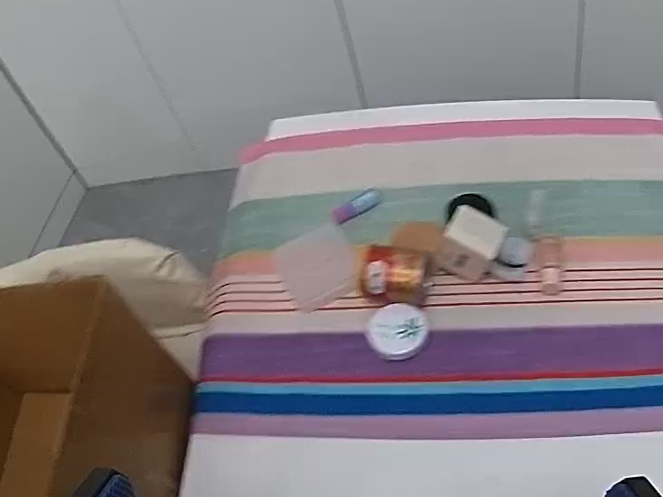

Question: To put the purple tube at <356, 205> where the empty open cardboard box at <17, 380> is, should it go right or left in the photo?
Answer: left

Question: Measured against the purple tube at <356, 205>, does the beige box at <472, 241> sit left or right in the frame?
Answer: right

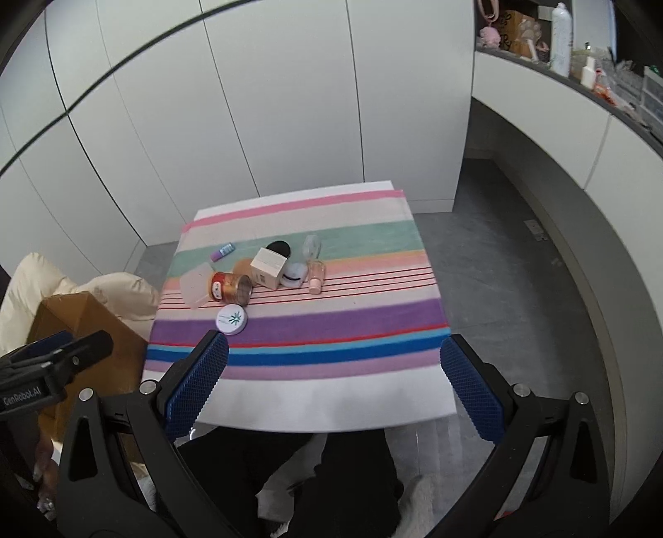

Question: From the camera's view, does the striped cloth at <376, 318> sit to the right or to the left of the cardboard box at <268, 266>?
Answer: right

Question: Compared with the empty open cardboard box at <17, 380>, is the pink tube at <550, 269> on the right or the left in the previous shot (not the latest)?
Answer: right

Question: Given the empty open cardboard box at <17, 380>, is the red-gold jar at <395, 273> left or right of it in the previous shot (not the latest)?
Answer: right

